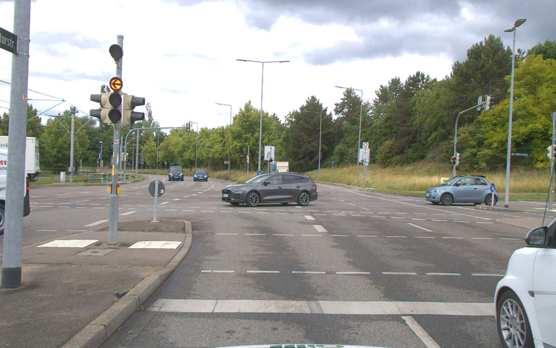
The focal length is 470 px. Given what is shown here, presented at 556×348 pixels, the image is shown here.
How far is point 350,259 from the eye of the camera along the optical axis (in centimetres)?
828

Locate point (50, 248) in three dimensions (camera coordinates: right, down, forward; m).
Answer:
(-4.23, 1.33, 8.53)

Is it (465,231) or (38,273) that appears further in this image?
(465,231)

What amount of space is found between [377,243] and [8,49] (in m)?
7.67

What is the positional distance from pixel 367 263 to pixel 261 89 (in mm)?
37239

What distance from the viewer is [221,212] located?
17231 millimetres

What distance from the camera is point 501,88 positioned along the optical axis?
2250 inches

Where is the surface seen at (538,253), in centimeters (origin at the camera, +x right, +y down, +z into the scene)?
(201, 61, 368)

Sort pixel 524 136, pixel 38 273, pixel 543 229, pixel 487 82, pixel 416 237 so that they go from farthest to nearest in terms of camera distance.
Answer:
pixel 487 82
pixel 524 136
pixel 416 237
pixel 38 273
pixel 543 229

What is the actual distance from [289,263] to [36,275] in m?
3.72

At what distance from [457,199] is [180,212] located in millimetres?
14605

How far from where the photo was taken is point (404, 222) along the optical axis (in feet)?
47.8

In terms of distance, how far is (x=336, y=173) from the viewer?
79787 millimetres

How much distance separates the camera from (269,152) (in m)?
54.6

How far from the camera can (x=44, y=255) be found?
315 inches

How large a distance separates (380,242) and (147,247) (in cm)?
484

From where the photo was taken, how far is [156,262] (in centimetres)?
752

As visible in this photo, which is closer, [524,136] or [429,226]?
[429,226]

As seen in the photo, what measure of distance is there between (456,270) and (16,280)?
20.1 ft

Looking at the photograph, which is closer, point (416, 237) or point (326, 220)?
point (416, 237)

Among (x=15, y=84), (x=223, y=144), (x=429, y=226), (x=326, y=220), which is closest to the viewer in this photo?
(x=15, y=84)

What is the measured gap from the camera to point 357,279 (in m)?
6.76

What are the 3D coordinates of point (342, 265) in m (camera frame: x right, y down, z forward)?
(0.99, 1.48, 7.71)
